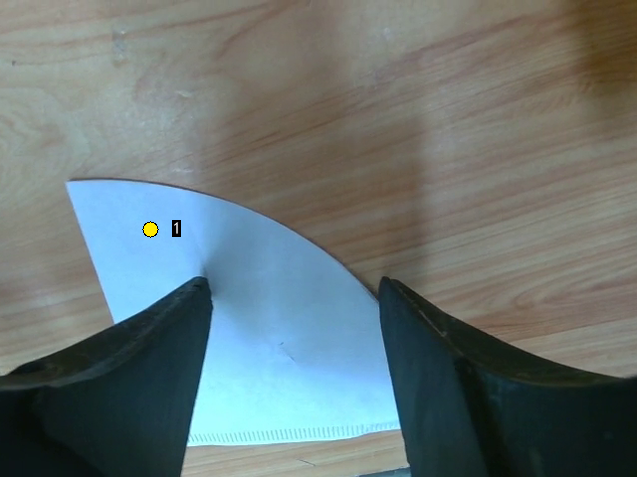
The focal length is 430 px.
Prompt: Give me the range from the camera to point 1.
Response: 0.143 metres

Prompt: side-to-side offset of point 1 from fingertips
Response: left 0.044 metres

